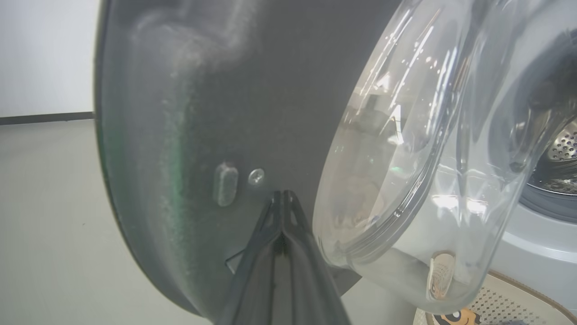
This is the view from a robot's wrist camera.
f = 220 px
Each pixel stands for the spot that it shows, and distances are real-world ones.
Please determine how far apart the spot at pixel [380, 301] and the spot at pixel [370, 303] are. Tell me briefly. Approximately 2.5 centimetres.
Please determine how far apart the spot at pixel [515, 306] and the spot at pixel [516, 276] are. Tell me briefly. Approximately 6.7 centimetres.
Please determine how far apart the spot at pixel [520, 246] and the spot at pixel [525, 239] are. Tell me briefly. Approximately 2.4 centimetres.
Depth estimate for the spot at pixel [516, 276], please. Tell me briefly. It's about 43.2 centimetres away.
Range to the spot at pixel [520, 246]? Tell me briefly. It's roughly 42.3 centimetres from the lens.
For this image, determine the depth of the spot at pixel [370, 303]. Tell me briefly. 50.6 centimetres from the camera.
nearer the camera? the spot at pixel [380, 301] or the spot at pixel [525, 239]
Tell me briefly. the spot at pixel [525, 239]
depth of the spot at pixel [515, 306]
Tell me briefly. About 43.2 centimetres from the camera.
